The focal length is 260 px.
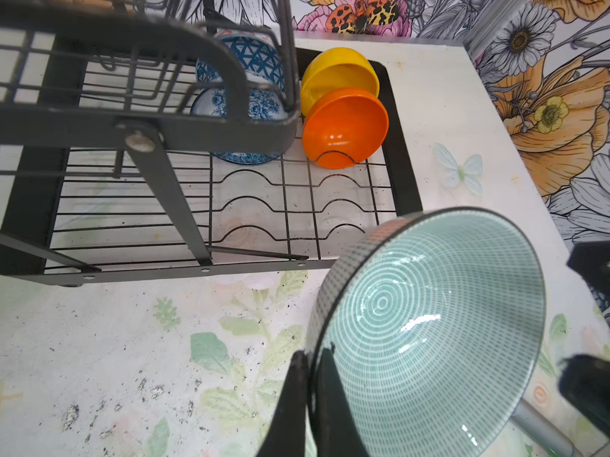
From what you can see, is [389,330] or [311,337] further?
[389,330]

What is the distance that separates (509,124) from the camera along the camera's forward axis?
1.877 feet

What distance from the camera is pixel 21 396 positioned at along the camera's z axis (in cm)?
24.3

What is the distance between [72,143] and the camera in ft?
0.284

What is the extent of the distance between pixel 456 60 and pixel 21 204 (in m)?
0.737

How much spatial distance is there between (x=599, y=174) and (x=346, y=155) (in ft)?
1.573

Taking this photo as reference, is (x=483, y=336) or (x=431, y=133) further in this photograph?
(x=431, y=133)

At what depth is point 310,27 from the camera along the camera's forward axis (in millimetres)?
487

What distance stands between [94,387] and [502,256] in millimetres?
349

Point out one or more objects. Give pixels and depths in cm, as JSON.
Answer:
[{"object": "dish rack", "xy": [403, 158], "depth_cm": 34.5}, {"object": "pale mint green bowl", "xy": [431, 328], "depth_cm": 14.4}]

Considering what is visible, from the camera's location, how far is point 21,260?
229 millimetres

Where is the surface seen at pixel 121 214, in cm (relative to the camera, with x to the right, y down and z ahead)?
(-21.0, -1.5, 30.1)

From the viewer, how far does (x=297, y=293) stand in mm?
323

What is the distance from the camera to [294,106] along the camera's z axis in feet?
0.305

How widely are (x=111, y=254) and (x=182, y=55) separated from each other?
295 mm

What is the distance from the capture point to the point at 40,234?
253 millimetres

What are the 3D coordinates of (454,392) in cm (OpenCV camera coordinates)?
(7.7, 7.9, 13.2)
